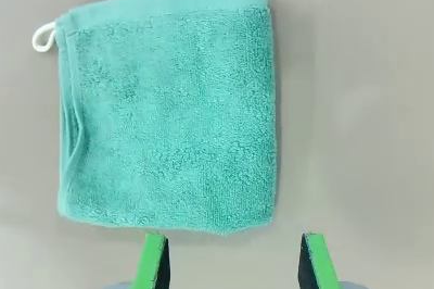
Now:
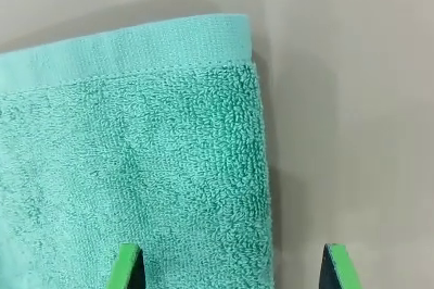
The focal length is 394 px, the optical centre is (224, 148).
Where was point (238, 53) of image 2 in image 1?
[260, 1]
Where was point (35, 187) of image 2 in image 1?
[133, 77]
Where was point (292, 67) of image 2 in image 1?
[292, 13]
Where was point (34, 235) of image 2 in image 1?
[127, 109]
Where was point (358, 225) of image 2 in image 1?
[330, 106]
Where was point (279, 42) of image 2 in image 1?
out of view
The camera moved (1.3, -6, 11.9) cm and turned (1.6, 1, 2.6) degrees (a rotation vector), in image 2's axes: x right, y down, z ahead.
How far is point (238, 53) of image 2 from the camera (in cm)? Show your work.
In image 1: (260, 1)
Lens distortion: too large to triangulate
Depth by eye ~ 13.8 cm
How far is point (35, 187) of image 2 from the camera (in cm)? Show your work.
In image 1: (133, 77)
Lens distortion: too large to triangulate
Depth by eye ~ 16.4 cm
